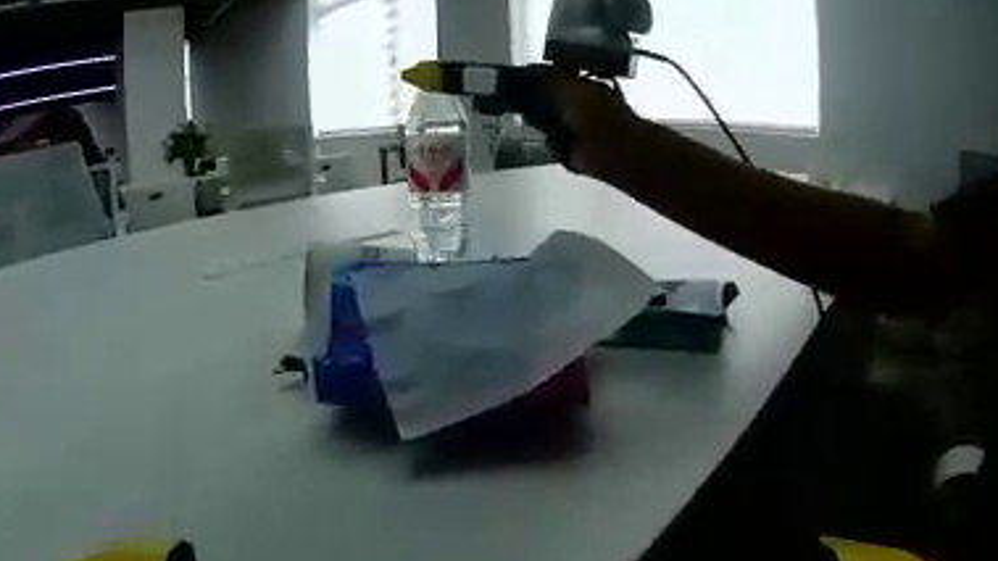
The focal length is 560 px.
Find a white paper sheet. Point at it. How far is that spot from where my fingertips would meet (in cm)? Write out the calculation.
Where the fingertips would meet: at (506, 499), depth ~ 12.4 cm
White paper sheet: at (462, 333), depth ~ 26.4 cm
Ahead = object depth - fingertip depth = 26.4 - 12.4 = 14.0 cm
Right of the fingertips ~ -2.4 cm
Down from the fingertips ~ -2.7 cm
Distance = sqrt(ahead**2 + right**2 + down**2) = sqrt(14.0**2 + (-2.4)**2 + (-2.7)**2) = 14.5 cm
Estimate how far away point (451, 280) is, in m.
0.28
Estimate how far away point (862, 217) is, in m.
0.35
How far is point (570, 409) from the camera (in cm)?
28.6
